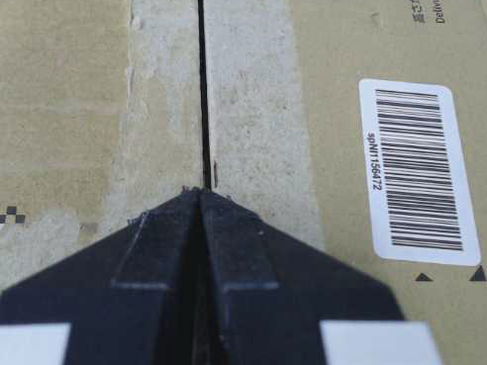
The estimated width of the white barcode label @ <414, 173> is 2.9 centimeters.
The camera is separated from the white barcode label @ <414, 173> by 17.9 centimeters.
